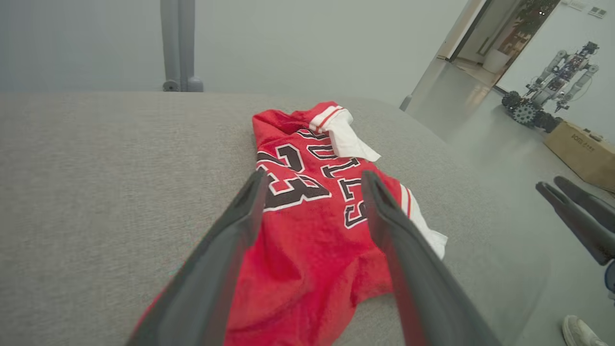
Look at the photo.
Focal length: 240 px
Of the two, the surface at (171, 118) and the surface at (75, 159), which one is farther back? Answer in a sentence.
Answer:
The more distant is the surface at (171, 118).
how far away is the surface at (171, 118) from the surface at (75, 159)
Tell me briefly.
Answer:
Straight line: 9 centimetres.
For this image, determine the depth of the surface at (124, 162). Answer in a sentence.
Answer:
Its depth is about 20 centimetres.
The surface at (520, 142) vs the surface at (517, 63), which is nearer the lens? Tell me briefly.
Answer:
Looks like the surface at (520, 142).
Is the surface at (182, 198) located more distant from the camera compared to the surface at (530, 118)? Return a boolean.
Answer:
False
